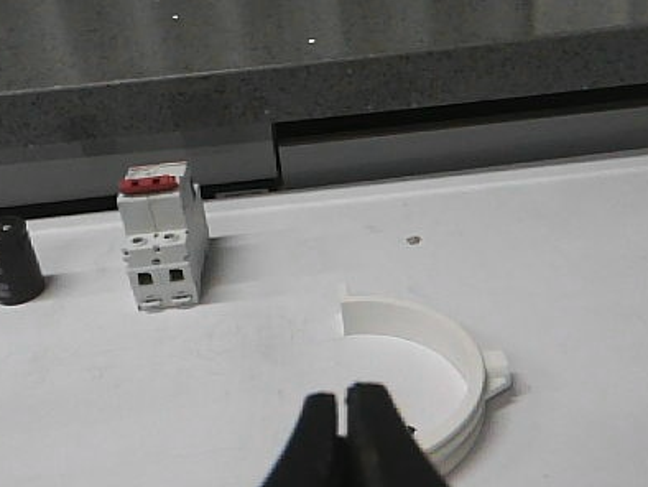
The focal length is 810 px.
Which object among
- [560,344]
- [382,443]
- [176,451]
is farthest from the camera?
[560,344]

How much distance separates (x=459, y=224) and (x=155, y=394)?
221 mm

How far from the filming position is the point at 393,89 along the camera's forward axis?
0.535 meters

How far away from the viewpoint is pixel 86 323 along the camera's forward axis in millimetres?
468

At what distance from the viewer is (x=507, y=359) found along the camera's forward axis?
399mm

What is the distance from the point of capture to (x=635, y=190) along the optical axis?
53.0 centimetres

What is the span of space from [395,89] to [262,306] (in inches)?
6.95

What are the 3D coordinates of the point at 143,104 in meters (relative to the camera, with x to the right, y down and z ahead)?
(-0.119, -0.092, 0.537)

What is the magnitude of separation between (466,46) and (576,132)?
111 millimetres

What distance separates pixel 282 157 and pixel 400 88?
9.9 cm

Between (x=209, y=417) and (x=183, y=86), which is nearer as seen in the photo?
(x=209, y=417)

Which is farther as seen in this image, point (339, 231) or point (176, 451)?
point (339, 231)

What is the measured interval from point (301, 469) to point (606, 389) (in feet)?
1.035

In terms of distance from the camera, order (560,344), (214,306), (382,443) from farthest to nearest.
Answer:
1. (214,306)
2. (560,344)
3. (382,443)

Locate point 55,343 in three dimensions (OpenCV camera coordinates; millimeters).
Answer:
(-149, 55, 454)

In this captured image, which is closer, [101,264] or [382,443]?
[382,443]

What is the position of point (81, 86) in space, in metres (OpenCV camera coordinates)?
(-0.158, -0.103, 0.532)

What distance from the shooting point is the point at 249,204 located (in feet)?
1.876

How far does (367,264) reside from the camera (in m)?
0.489

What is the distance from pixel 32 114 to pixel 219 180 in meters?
0.131

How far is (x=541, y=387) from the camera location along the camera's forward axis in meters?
0.378

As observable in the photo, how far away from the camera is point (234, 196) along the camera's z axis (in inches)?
23.12

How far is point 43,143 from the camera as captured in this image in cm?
55.0
